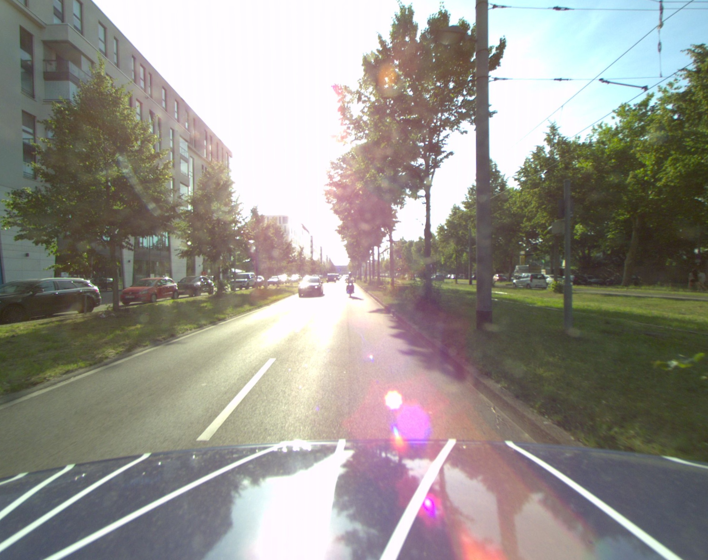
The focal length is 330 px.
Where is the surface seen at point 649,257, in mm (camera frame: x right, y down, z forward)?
(41911, -3264, 47965)

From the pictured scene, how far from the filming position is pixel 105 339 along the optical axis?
8.30 metres

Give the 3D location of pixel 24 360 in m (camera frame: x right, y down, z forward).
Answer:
(-6.48, 1.58, 6.14)

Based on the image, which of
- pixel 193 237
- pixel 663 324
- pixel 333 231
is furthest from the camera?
pixel 333 231

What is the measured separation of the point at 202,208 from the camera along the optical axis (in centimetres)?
2052

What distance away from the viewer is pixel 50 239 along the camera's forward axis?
9645 millimetres

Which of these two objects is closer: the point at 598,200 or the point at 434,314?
the point at 434,314

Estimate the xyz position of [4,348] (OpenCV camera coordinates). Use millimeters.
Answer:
(-7753, 1513, 6899)

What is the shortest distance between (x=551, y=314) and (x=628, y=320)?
2.47 metres

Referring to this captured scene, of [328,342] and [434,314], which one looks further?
[434,314]

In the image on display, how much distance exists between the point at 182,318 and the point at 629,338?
14085 millimetres

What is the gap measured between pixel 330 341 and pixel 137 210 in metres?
8.97

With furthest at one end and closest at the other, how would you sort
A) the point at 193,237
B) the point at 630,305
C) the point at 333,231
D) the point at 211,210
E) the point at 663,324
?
the point at 333,231 → the point at 211,210 → the point at 193,237 → the point at 630,305 → the point at 663,324

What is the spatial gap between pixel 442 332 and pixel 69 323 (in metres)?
12.0

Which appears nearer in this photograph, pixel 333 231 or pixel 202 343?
pixel 202 343

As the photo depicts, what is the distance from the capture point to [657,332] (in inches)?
341

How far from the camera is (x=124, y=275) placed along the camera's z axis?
3115 cm

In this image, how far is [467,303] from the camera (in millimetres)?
17374

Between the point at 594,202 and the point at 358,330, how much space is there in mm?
17513

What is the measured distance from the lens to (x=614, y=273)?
49103mm

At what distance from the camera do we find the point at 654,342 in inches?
292

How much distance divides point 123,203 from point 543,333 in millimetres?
14647

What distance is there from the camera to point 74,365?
238 inches
